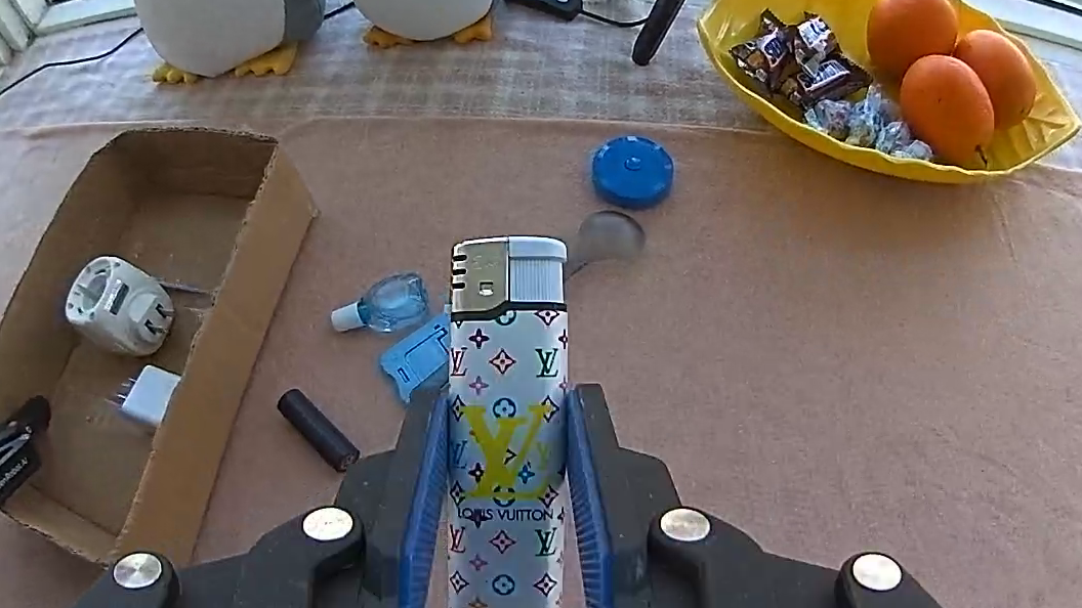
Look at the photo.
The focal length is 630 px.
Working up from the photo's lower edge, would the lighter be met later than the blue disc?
no
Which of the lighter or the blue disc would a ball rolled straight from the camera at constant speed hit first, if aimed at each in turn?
the lighter
